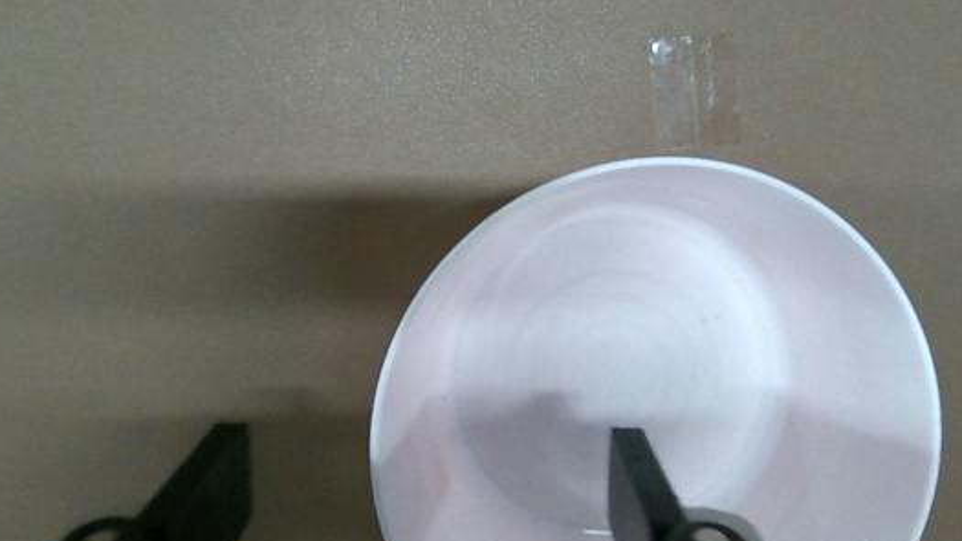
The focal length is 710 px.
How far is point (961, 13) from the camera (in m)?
0.183
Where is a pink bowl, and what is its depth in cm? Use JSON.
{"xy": [671, 340], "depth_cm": 18.0}
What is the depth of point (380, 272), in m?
0.180
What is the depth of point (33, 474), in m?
0.179
